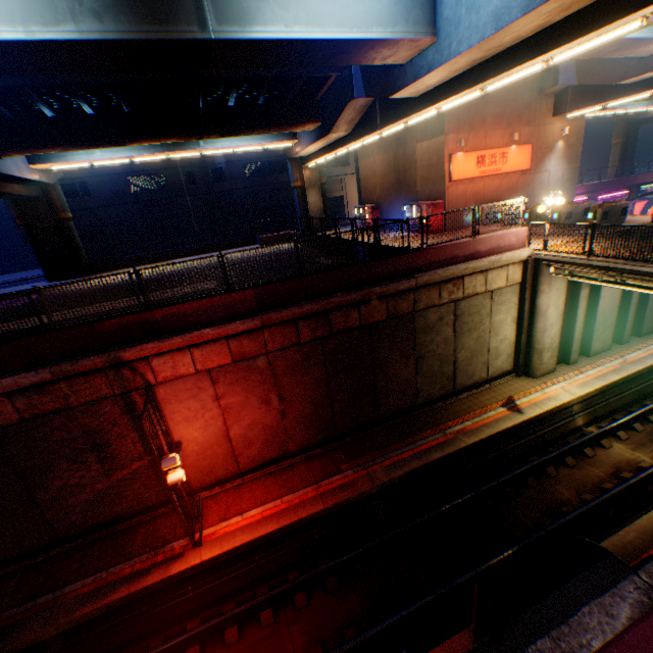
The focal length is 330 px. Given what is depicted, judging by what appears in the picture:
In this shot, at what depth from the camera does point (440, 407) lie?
49.1 ft

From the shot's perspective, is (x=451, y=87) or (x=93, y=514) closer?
(x=93, y=514)

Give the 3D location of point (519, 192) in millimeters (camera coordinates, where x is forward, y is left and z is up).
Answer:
(23406, -13861, 9619)

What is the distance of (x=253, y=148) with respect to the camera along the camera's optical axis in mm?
25438

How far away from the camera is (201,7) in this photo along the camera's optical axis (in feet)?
27.8

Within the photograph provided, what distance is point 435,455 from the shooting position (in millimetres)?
12414

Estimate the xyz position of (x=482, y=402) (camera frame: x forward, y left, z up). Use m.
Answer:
(14.88, -7.09, -3.46)

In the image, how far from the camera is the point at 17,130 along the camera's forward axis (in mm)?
15938

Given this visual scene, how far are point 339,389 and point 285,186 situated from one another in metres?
34.8

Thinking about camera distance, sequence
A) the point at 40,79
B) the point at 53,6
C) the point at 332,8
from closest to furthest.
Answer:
the point at 53,6
the point at 332,8
the point at 40,79

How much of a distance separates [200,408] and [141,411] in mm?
1792

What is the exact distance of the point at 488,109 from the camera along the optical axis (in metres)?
20.6

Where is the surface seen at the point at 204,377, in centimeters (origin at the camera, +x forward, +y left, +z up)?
(1097, 410, -170)

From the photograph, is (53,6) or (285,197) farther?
(285,197)

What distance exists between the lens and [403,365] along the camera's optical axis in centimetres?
1387

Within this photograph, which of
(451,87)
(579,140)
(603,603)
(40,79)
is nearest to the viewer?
(603,603)

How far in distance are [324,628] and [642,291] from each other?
1580 cm

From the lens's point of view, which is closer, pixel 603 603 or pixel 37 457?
pixel 603 603

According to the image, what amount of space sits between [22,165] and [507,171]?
101 feet

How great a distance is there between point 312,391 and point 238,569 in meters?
6.09

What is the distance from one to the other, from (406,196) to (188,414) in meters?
22.0

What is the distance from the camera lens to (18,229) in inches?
1307

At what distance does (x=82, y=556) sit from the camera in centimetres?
1059
